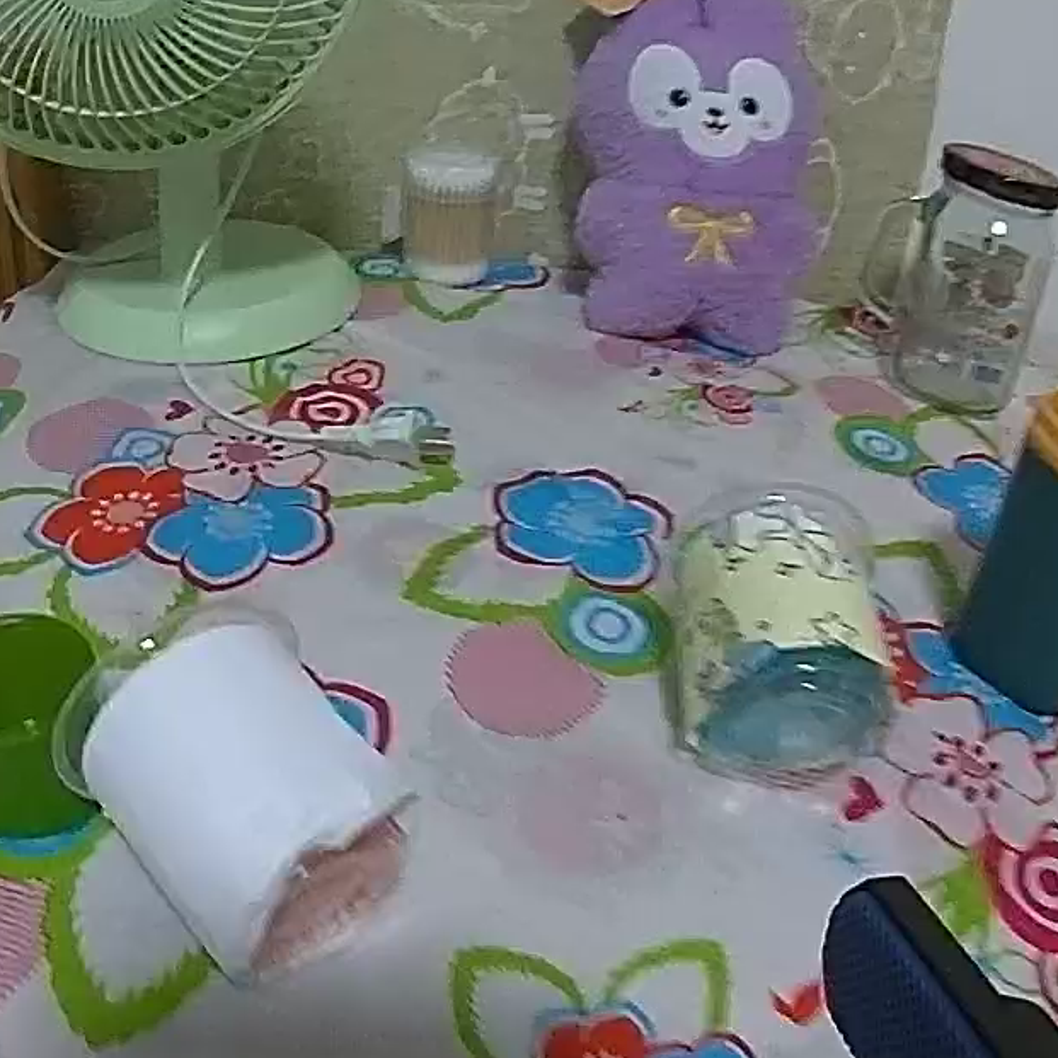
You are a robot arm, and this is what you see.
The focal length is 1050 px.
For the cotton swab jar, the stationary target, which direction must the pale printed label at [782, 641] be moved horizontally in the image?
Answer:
left
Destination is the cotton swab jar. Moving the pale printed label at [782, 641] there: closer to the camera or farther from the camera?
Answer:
farther
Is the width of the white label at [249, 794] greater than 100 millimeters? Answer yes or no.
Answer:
No
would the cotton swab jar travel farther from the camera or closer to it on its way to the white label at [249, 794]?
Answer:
closer
